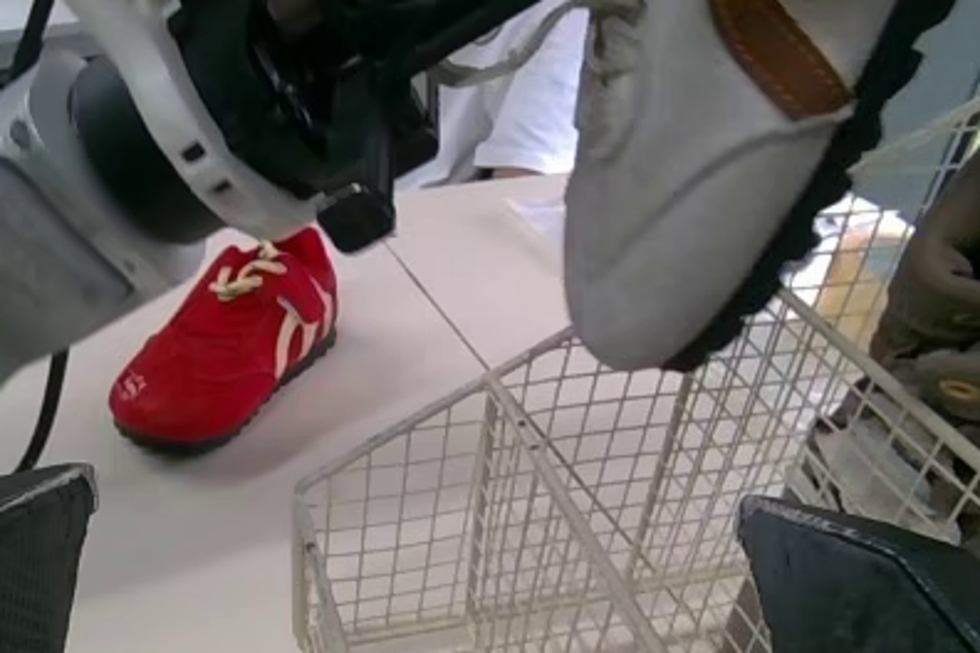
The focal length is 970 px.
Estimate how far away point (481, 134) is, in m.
0.907
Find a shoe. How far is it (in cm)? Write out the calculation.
Pixel: (253, 325)
Opposite edges: (187, 300), (276, 390)
Span in the image = √((276 - 187)² + (390 - 300)²) = 127 px
Real span ≈ 6.6 cm
Depth = focal length · real span / span in the image = 970 · 6.6 / 127 = 50.4 cm
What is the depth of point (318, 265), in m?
0.531
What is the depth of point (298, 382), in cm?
53.1
